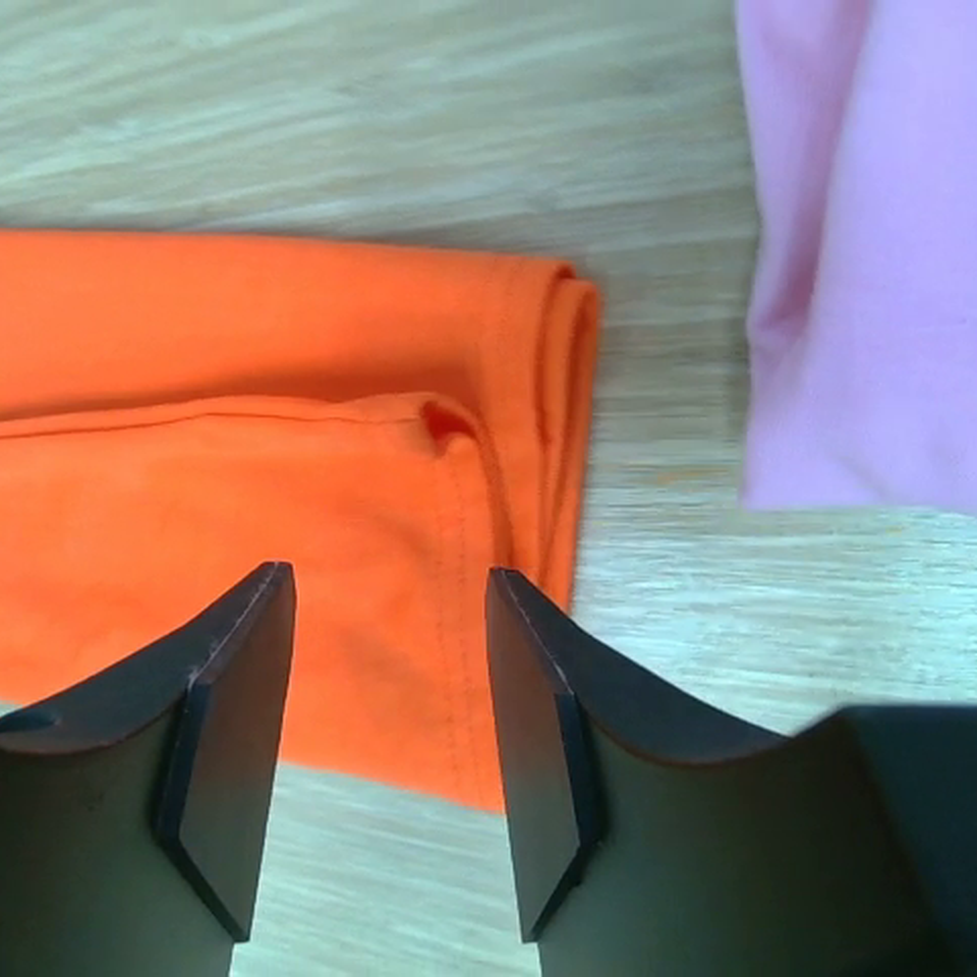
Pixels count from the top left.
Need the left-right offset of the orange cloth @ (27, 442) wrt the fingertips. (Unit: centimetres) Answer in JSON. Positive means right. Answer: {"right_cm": -12.7}
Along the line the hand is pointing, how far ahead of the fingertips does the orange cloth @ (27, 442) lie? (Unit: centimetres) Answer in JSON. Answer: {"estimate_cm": 10.6}
